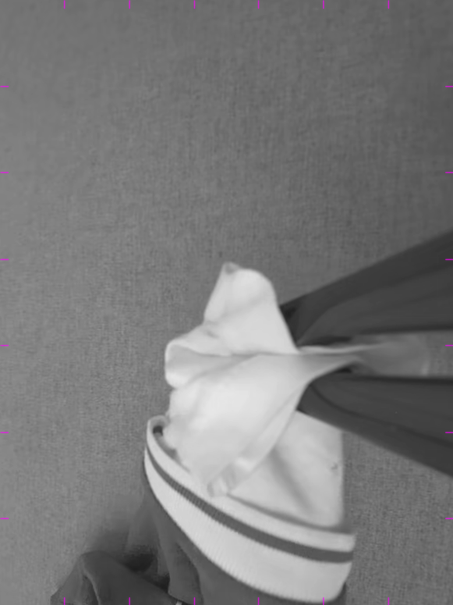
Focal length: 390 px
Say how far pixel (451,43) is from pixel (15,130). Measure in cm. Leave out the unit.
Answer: 31.3
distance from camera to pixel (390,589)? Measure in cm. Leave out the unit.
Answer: 17.8
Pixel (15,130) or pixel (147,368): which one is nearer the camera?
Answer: pixel (147,368)
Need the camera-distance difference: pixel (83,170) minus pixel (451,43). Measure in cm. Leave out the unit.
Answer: 9.0
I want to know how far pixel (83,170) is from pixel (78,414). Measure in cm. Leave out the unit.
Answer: 17.8
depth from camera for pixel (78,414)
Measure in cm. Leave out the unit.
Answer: 27.0
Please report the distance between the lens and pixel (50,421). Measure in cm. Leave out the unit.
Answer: 28.6
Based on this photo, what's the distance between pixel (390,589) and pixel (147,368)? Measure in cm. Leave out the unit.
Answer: 18.6
